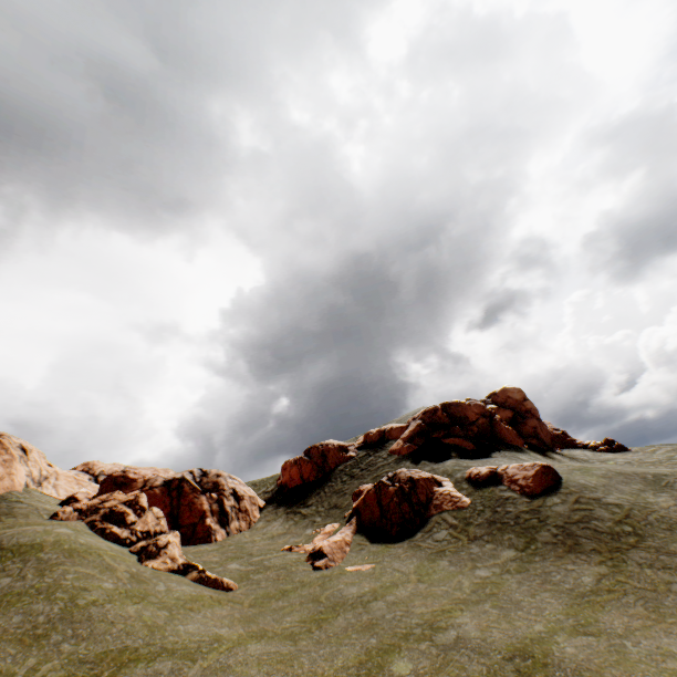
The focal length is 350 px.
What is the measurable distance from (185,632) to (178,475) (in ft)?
62.4

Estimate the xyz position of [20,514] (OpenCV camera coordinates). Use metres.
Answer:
(-16.77, 9.43, 18.43)

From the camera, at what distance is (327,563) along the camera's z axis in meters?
17.8

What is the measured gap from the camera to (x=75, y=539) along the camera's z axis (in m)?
15.3

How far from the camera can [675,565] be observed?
41.1 feet

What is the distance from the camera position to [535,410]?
129 feet

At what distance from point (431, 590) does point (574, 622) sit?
492cm

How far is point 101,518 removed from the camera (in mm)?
19186

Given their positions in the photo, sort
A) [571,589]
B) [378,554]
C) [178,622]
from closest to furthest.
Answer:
[178,622]
[571,589]
[378,554]

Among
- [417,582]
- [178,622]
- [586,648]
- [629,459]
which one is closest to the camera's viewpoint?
[586,648]

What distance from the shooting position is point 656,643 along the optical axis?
9.42 m

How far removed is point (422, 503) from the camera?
70.5 feet

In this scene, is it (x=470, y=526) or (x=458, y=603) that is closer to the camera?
(x=458, y=603)

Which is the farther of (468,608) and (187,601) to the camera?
(187,601)

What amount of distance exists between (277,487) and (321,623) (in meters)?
25.8

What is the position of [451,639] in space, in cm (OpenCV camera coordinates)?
(335, 899, 1051)

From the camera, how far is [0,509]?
18744 mm

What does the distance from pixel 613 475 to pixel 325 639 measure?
19011mm

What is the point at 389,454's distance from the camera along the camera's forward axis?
101 feet

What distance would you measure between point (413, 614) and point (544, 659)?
4.45m

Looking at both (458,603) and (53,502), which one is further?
(53,502)

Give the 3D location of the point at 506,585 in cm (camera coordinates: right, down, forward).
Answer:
(631, 941, 1342)

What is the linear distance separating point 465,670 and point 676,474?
64.2ft
